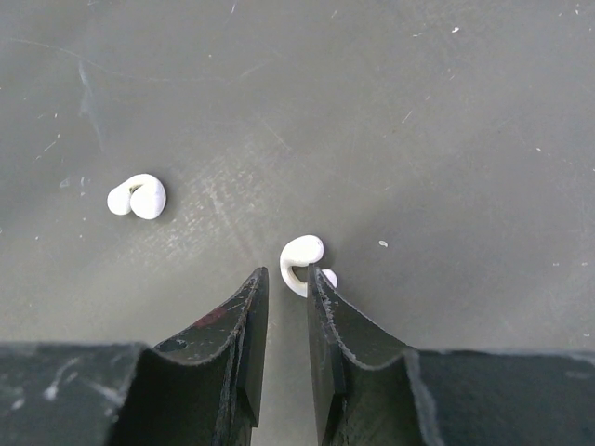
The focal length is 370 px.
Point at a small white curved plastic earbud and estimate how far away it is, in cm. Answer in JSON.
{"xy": [141, 194], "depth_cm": 17.0}
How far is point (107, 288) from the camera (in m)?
0.179
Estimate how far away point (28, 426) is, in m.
0.029
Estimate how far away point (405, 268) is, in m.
0.158
